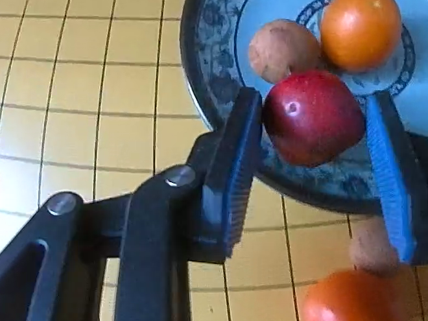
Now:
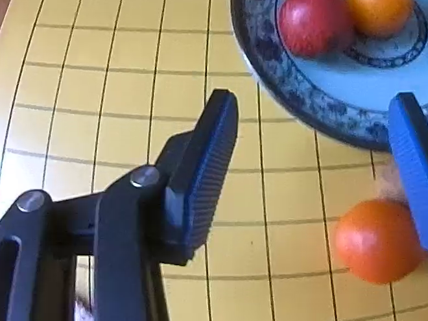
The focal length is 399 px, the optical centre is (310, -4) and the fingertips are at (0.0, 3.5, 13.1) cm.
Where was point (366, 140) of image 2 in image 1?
[340, 198]
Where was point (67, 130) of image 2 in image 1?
[9, 179]
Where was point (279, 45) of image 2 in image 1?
[239, 82]
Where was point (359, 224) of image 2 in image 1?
[333, 295]
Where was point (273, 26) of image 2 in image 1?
[232, 57]
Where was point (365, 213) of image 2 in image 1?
[339, 284]
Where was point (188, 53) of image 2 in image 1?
[135, 91]
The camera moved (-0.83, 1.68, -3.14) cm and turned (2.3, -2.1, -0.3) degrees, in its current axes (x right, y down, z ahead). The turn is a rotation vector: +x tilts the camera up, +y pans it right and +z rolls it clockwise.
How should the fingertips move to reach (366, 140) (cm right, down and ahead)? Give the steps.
In image 1: (340, 198)
Lens distortion: too large to triangulate
Depth ≈ 15.1 cm
Right of the camera ≈ 2.2 cm
Down from the camera ≈ 5.7 cm
Offset = (right, down, depth) − fingertips = (2.2, 5.7, 15.1) − (0.0, 3.5, 13.1) = (2.2, 2.2, 2.0) cm
Between the fingers? no
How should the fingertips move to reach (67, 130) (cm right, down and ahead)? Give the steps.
In image 1: (9, 179)
Lens distortion: too large to triangulate
Depth ≈ 14.2 cm
Right of the camera ≈ -10.5 cm
Down from the camera ≈ 5.8 cm
Offset = (right, down, depth) − fingertips = (-10.5, 5.8, 14.2) − (0.0, 3.5, 13.1) = (-10.5, 2.3, 1.1) cm
Between the fingers? no
